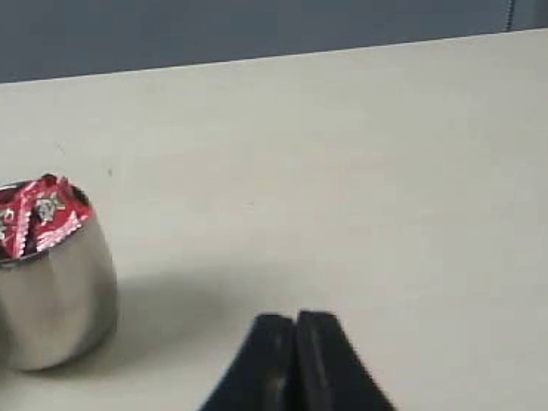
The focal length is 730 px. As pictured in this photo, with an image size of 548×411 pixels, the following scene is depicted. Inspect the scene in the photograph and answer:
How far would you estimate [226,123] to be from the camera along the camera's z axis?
0.57 m

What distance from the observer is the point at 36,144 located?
56.5 cm

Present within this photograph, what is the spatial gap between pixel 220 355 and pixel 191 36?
2.029ft

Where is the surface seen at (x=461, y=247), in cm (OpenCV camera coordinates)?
(11.1, 2.5, 42.9)

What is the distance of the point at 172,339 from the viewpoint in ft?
1.26

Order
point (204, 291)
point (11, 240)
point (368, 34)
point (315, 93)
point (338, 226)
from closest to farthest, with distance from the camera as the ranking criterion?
point (11, 240) → point (204, 291) → point (338, 226) → point (315, 93) → point (368, 34)

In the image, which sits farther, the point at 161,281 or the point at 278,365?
the point at 161,281

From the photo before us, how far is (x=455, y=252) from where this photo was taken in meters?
0.43

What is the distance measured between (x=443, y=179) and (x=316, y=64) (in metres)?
0.21

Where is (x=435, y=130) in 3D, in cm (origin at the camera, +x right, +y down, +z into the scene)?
(12.1, -5.6, 54.1)

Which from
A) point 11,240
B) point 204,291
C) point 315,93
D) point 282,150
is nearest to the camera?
point 11,240

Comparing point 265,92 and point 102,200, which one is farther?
point 265,92

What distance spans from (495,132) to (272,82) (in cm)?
19.8

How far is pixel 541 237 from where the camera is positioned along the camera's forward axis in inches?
16.97

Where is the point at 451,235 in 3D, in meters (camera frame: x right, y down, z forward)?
(0.107, 0.018, 0.438)

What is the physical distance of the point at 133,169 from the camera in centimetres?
52.5

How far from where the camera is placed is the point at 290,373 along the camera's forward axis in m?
0.10

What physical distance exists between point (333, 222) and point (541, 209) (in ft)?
0.43

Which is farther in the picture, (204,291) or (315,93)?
(315,93)

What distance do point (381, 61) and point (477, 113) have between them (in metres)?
0.12

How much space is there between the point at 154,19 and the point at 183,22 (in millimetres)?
36

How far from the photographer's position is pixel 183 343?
383 mm

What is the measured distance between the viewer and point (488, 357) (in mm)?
360
